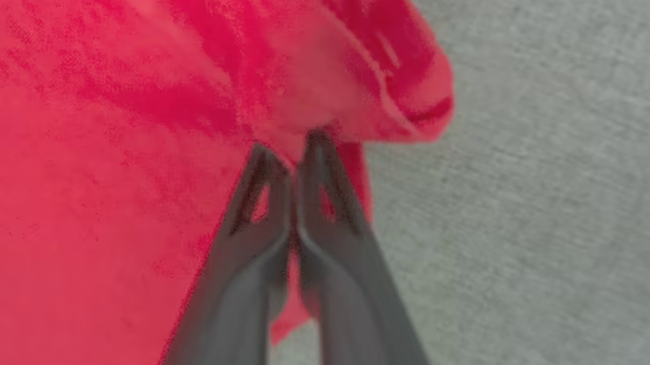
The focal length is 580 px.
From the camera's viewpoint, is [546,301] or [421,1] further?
[546,301]

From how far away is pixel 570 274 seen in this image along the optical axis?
5.64 inches

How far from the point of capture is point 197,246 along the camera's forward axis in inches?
4.99

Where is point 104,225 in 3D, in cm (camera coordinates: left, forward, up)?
(4.9, 12.6, -1.0)

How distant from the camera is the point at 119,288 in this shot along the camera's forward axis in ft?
0.43

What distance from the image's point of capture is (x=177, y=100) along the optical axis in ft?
0.38

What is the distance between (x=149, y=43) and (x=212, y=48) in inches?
0.52

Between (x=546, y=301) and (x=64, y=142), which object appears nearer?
(x=64, y=142)

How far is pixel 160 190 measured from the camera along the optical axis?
0.12m

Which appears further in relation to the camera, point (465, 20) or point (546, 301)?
point (546, 301)

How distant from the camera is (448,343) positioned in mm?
145

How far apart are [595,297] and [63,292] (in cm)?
12.6

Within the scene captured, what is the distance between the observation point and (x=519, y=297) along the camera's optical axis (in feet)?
0.47

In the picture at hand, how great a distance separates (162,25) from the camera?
0.11m

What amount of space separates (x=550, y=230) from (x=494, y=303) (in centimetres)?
2.2

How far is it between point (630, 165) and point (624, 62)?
0.079 ft

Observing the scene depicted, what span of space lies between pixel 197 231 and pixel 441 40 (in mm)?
67

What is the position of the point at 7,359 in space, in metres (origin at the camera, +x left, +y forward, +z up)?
(0.075, 0.134, -0.042)

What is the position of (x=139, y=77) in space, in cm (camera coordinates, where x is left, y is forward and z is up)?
(3.8, 11.5, 2.2)

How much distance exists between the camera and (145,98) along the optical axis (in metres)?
0.12

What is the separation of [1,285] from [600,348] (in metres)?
0.14
